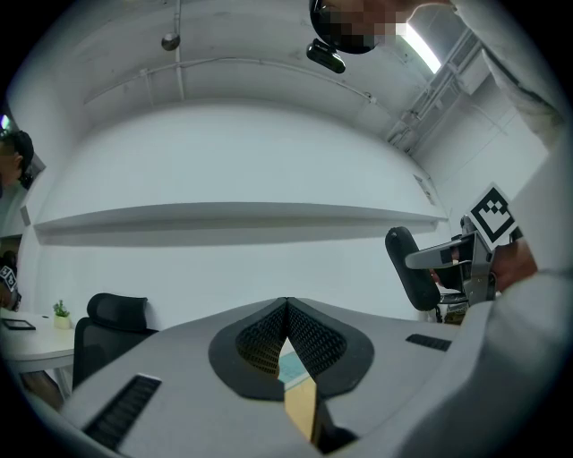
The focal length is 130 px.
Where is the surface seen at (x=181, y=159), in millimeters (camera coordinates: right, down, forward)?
(-640, -425, 642)

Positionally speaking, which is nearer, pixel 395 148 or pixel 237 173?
pixel 237 173

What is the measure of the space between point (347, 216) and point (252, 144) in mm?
846

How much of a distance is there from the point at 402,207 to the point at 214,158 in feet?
5.07

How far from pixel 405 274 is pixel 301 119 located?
1683mm

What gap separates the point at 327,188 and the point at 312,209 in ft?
0.60

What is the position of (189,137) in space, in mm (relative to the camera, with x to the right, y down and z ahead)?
(-711, -675, 744)

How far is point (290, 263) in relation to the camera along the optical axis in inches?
28.15

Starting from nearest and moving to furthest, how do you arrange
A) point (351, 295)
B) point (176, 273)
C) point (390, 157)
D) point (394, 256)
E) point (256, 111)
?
1. point (394, 256)
2. point (176, 273)
3. point (351, 295)
4. point (256, 111)
5. point (390, 157)

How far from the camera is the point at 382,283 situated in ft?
2.65

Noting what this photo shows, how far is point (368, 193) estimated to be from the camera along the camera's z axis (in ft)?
3.03

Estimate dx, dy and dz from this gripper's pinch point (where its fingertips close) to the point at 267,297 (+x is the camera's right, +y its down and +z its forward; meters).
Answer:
(-0.104, 0.279, 0.506)

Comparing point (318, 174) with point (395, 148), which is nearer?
point (318, 174)

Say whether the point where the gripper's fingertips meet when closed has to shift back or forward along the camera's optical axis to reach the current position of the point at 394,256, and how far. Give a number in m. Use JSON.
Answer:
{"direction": "forward", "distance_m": 0.090}

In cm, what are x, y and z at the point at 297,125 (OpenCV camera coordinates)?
(10.7, -103.2, 114.3)

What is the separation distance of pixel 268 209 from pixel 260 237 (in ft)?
0.52

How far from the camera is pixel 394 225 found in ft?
3.59

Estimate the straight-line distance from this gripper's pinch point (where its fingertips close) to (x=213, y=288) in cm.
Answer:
62.6

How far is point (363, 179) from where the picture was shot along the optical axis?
997mm

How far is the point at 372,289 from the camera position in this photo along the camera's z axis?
0.77 meters

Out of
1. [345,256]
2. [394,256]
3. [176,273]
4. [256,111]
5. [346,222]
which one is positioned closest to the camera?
[394,256]

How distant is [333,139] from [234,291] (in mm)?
1534

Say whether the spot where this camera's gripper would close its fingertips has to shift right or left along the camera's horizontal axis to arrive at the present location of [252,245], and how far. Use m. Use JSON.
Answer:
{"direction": "left", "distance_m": 0.194}

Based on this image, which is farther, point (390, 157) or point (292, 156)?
point (390, 157)

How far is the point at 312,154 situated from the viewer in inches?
37.33

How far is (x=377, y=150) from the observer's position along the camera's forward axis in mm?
1477

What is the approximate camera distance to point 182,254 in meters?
0.59
